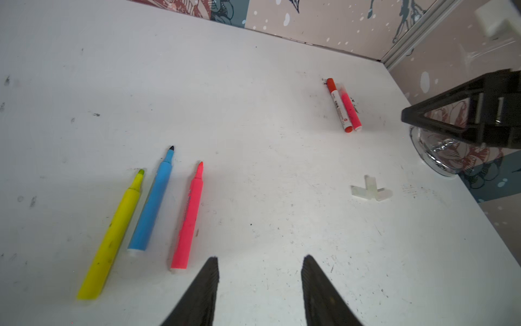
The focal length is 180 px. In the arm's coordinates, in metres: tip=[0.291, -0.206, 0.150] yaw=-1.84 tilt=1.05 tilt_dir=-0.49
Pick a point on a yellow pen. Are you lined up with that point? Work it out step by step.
Yellow pen: pixel (91, 289)
Where the gripper would land if lowered straight down: (214, 272)
Error right in the picture ≈ -0.105 m
Error up in the picture ≈ -0.011 m
Picture right, in the arm's axes = (cos(yaw), sin(yaw)) = (cos(-1.84), sin(-1.84)) = (-0.266, -0.964)
Picture up, in the arm's axes = (-sin(yaw), cos(yaw)) = (0.964, -0.266)
Move = error right × picture right + error up × picture up = -0.105 × (-0.266, -0.964) + (-0.011) × (0.964, -0.266) = (0.017, 0.104) m
Target = tip + move = (0.291, -0.206) + (0.017, 0.104) = (0.308, -0.102) m
Distance to move = √(0.017² + 0.104²) = 0.105 m
Lined up (within 0.02 m)? 0.105 ≥ 0.02, so no
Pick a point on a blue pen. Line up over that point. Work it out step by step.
Blue pen: pixel (142, 234)
Where the gripper would land if lowered straight down: (214, 272)
Error right in the picture ≈ -0.078 m
Error up in the picture ≈ 0.031 m
Picture right, in the arm's axes = (cos(yaw), sin(yaw)) = (cos(-1.84), sin(-1.84)) = (-0.266, -0.964)
Picture up, in the arm's axes = (-sin(yaw), cos(yaw)) = (0.964, -0.266)
Move = error right × picture right + error up × picture up = -0.078 × (-0.266, -0.964) + 0.031 × (0.964, -0.266) = (0.051, 0.067) m
Target = tip + move = (0.291, -0.206) + (0.051, 0.067) = (0.342, -0.139) m
Distance to move = √(0.051² + 0.067²) = 0.084 m
Lined up before moving (within 0.02 m)? 0.084 ≥ 0.02, so no
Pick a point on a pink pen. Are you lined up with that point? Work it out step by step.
Pink pen: pixel (351, 112)
Where the gripper would land if lowered straight down: (214, 272)
Error right in the picture ≈ 0.277 m
Error up in the picture ≈ 0.297 m
Picture right, in the arm's axes = (cos(yaw), sin(yaw)) = (cos(-1.84), sin(-1.84)) = (-0.266, -0.964)
Picture up, in the arm's axes = (-sin(yaw), cos(yaw)) = (0.964, -0.266)
Move = error right × picture right + error up × picture up = 0.277 × (-0.266, -0.964) + 0.297 × (0.964, -0.266) = (0.213, -0.346) m
Target = tip + move = (0.291, -0.206) + (0.213, -0.346) = (0.504, -0.552) m
Distance to move = √(0.213² + (-0.346)²) = 0.406 m
Lined up (within 0.02 m)? 0.406 ≥ 0.02, so no
